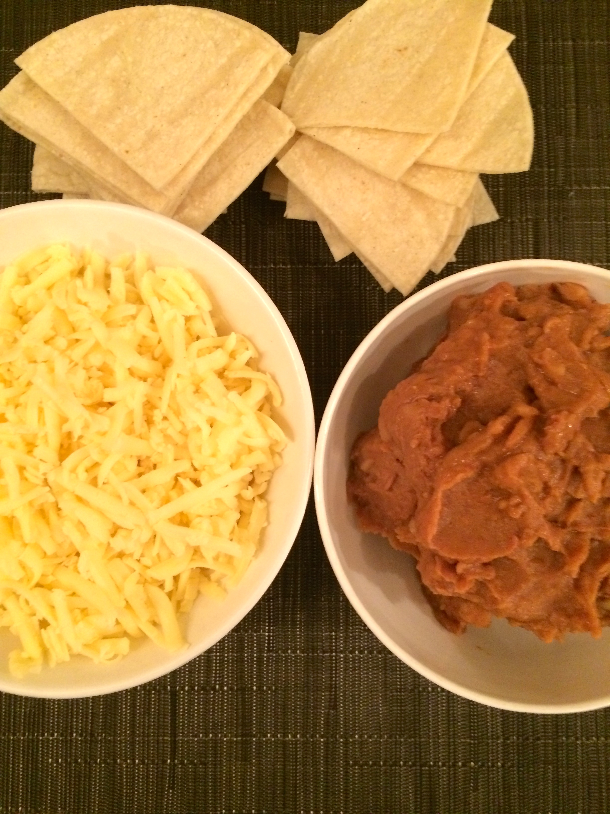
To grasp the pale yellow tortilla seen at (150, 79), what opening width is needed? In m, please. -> 0.098
